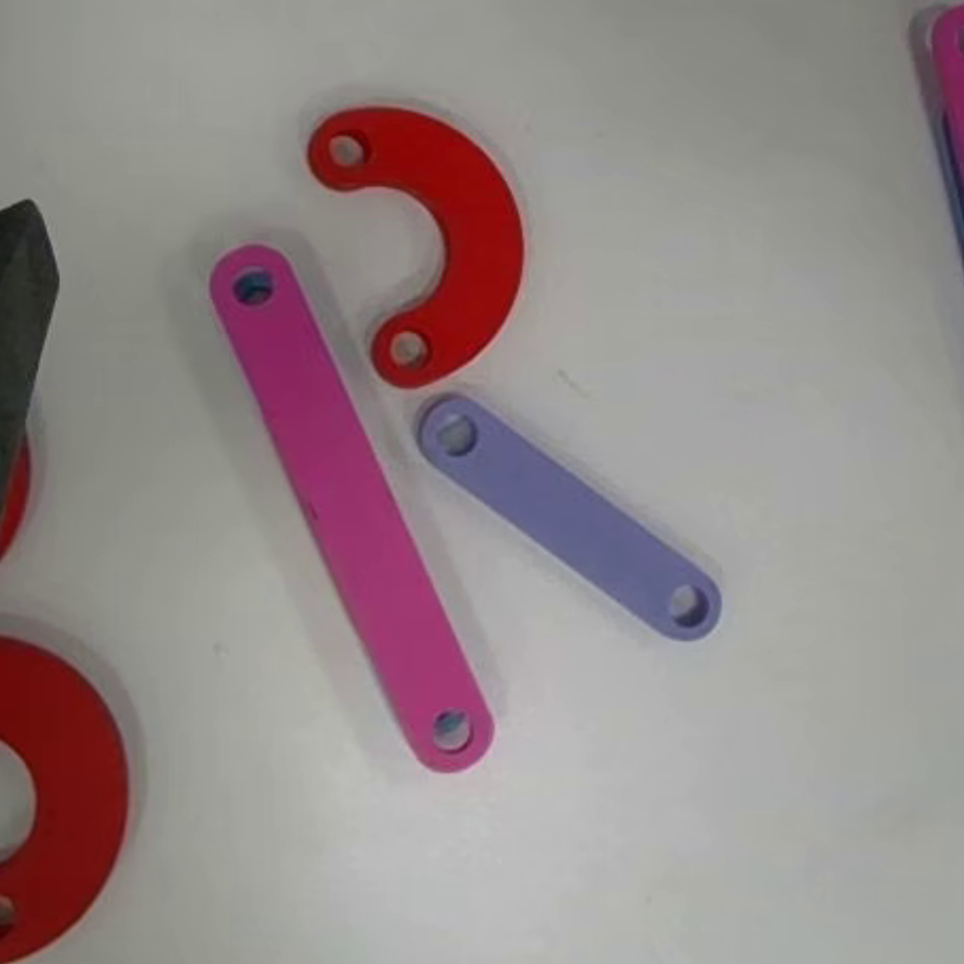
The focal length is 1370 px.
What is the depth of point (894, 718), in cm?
34.8
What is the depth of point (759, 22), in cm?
36.2
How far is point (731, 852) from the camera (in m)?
0.336
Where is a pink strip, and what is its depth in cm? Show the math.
Pixel: (364, 542)
Opposite edges: (235, 249), (464, 767)
Size in pixels = sqrt((464 - 235)^2 + (767 - 249)^2) = 566 px
Physical size ≈ 13.1 cm
Depth = focal length * physical size / size in pixels = 1370 * 13.1 / 566 = 31.7 cm
